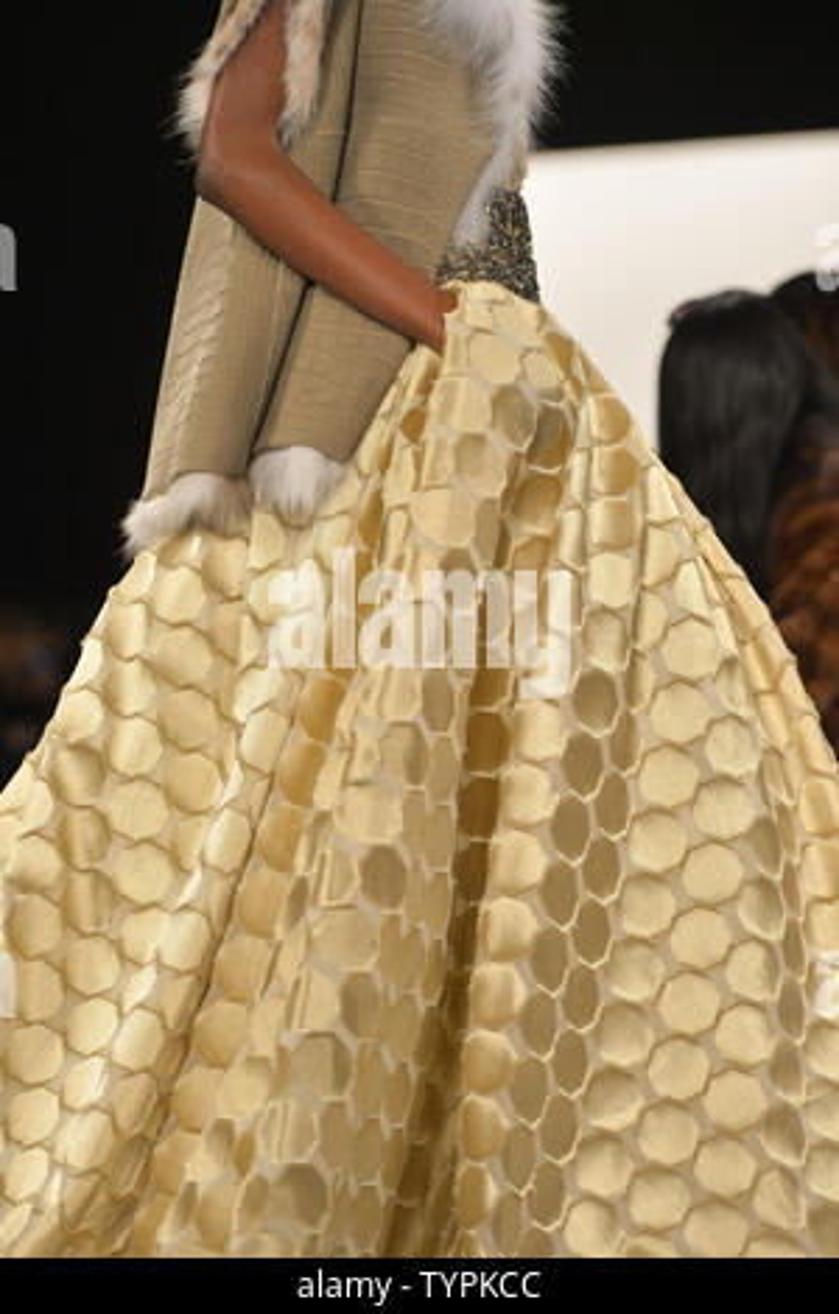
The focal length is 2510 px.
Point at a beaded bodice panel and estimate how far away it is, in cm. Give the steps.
Location: (499, 250)
Opposite edges: (476, 280), (524, 199)
Apparent size = √((524 − 476)² + (280 − 199)²) = 94 px
True size ≈ 9.2 cm
Distance = focal length × true size / apparent size = 2510 × 9.2 / 94 = 245.7 cm
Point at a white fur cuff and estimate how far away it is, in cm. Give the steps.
Location: (185, 510)
Opposite edges: (121, 529), (247, 490)
Apparent size = √((247 − 121)² + (529 − 490)²) = 132 px
True size ≈ 12.2 cm
Distance = focal length × true size / apparent size = 2510 × 12.2 / 132 = 232.0 cm
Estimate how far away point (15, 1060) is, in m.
2.229
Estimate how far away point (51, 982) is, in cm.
224.6
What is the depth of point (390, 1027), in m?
2.111
